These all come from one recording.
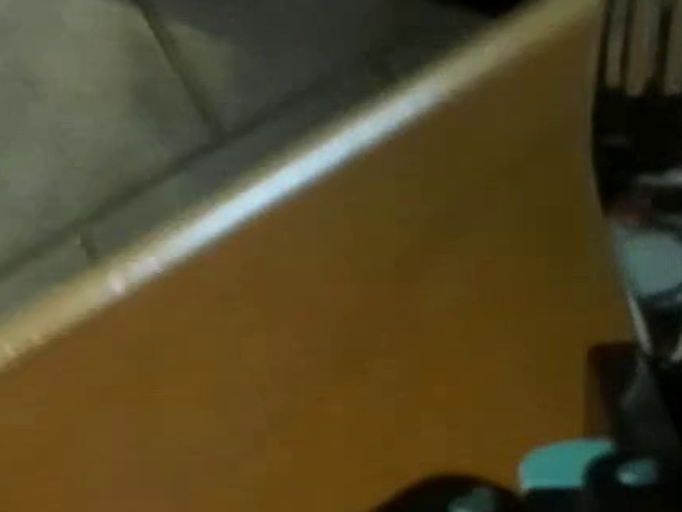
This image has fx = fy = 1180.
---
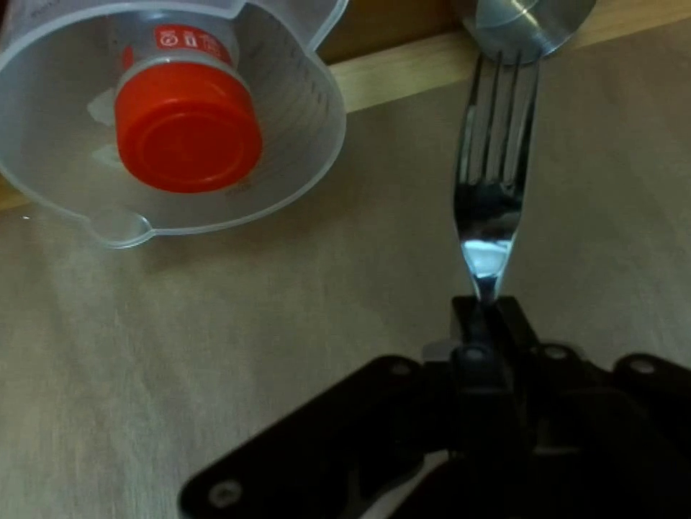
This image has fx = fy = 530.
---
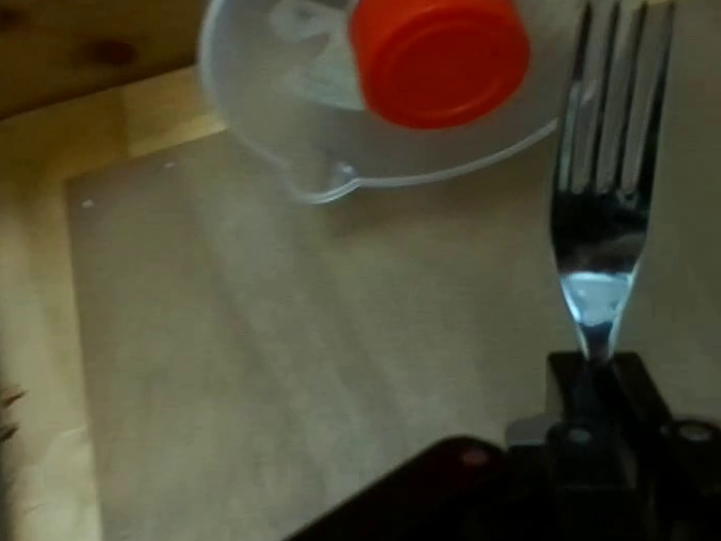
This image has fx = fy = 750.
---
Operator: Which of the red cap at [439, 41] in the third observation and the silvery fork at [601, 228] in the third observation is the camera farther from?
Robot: the red cap
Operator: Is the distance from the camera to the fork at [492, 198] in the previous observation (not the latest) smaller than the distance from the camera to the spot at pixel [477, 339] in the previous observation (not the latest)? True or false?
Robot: false
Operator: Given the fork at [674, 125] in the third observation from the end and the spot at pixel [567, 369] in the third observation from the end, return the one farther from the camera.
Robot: the spot at pixel [567, 369] in the third observation from the end
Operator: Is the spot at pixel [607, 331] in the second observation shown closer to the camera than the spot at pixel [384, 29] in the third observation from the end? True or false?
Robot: true
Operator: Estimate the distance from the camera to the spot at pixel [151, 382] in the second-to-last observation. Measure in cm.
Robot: around 28.8 cm
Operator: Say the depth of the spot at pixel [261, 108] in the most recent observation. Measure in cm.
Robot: around 26.4 cm
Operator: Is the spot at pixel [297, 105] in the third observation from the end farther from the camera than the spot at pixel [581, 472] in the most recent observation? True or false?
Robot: true
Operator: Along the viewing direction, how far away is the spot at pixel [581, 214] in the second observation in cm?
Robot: around 28.9 cm
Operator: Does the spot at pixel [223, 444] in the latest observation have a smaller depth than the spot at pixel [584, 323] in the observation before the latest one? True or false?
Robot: false
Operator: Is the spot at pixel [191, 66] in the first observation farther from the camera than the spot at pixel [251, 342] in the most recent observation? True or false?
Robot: true
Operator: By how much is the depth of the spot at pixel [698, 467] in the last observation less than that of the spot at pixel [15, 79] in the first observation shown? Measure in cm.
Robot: 102.5 cm
